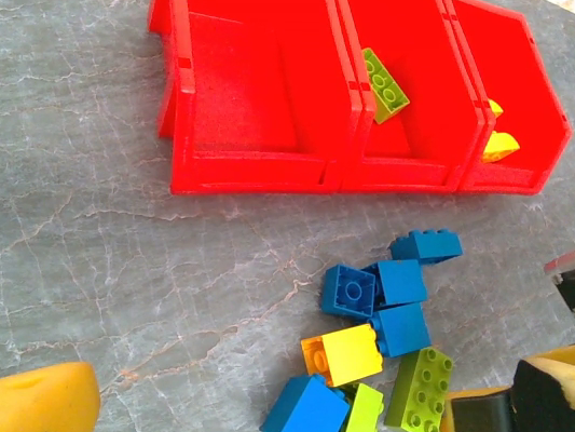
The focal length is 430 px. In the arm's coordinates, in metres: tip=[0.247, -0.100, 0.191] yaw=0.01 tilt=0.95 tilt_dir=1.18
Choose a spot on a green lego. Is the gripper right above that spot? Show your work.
Green lego: at (415, 409)
Going straight down, the gripper lands at: (156, 393)
Offset right in the picture ≈ 0.172 m
Offset up in the picture ≈ -0.010 m
Picture right, in the arm's axes = (cos(yaw), sin(yaw)) = (cos(0.01), sin(0.01)) = (1.000, 0.010)
Picture up, in the arm's axes = (-sin(yaw), cos(yaw)) = (-0.010, 1.000)
Move = offset right × picture right + offset up × picture up = 0.172 × (1.000, 0.010) + (-0.010) × (-0.010, 1.000) = (0.172, -0.008) m
Target = tip + move = (0.247, -0.100) + (0.172, -0.008) = (0.419, -0.108) m
Distance to move = √(0.172² + (-0.008)²) = 0.172 m
Lined up (within 0.02 m)? 0.172 ≥ 0.02, so no
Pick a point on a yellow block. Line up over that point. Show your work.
Yellow block: at (346, 355)
Going straight down, the gripper lands at: (156, 393)
Offset right in the picture ≈ 0.109 m
Offset up in the picture ≈ 0.023 m
Picture right, in the arm's axes = (cos(yaw), sin(yaw)) = (cos(0.01), sin(0.01)) = (1.000, 0.010)
Picture up, in the arm's axes = (-sin(yaw), cos(yaw)) = (-0.010, 1.000)
Move = offset right × picture right + offset up × picture up = 0.109 × (1.000, 0.010) + 0.023 × (-0.010, 1.000) = (0.109, 0.024) m
Target = tip + move = (0.247, -0.100) + (0.109, 0.024) = (0.356, -0.076) m
Distance to move = √(0.109² + 0.024²) = 0.112 m
Lined up to begin with (within 0.02 m)? 0.112 ≥ 0.02, so no
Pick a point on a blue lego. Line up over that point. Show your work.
Blue lego: at (307, 415)
Going straight down, the gripper lands at: (156, 393)
Offset right in the picture ≈ 0.082 m
Offset up in the picture ≈ -0.012 m
Picture right, in the arm's axes = (cos(yaw), sin(yaw)) = (cos(0.01), sin(0.01)) = (1.000, 0.010)
Picture up, in the arm's axes = (-sin(yaw), cos(yaw)) = (-0.010, 1.000)
Move = offset right × picture right + offset up × picture up = 0.082 × (1.000, 0.010) + (-0.012) × (-0.010, 1.000) = (0.082, -0.011) m
Target = tip + move = (0.247, -0.100) + (0.082, -0.011) = (0.329, -0.111) m
Distance to move = √(0.082² + (-0.011)²) = 0.083 m
Lined up to begin with (within 0.02 m)? 0.083 ≥ 0.02, so no
